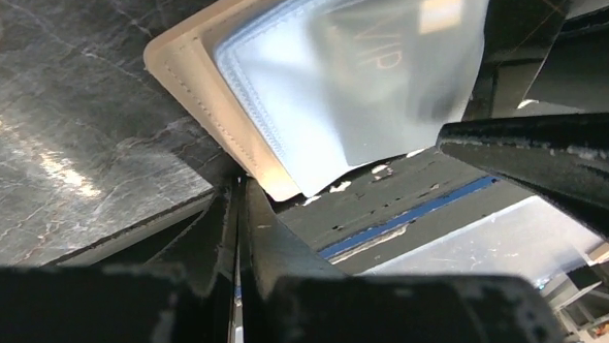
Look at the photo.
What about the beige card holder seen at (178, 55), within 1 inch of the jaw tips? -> no
